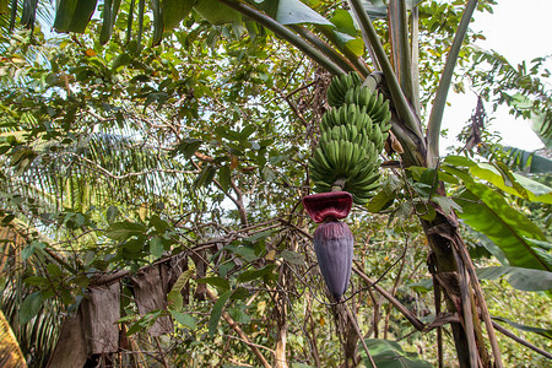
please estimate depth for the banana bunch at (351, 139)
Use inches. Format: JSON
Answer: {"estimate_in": 55.7}
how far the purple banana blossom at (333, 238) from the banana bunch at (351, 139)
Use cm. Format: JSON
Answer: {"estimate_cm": 36.5}
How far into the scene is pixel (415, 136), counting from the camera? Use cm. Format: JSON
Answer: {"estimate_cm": 204.3}
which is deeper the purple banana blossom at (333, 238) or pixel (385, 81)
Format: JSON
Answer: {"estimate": "pixel (385, 81)"}
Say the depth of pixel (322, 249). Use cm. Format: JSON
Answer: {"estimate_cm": 125.4}
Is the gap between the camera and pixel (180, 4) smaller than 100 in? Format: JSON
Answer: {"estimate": true}
